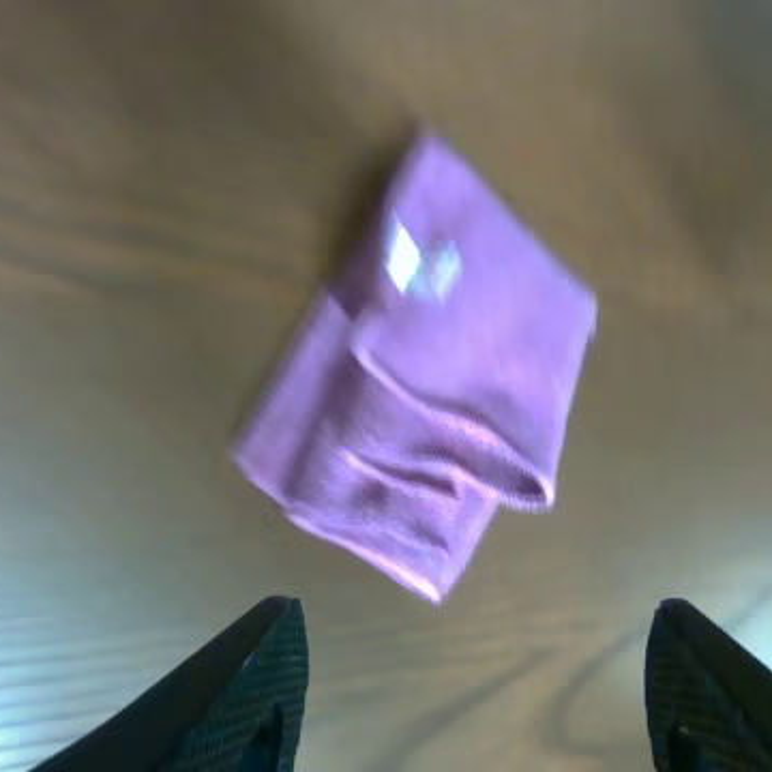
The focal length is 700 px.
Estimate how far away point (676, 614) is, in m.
0.086
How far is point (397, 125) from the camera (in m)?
0.329
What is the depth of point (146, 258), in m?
0.272
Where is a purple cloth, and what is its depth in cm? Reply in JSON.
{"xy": [406, 432], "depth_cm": 28.2}
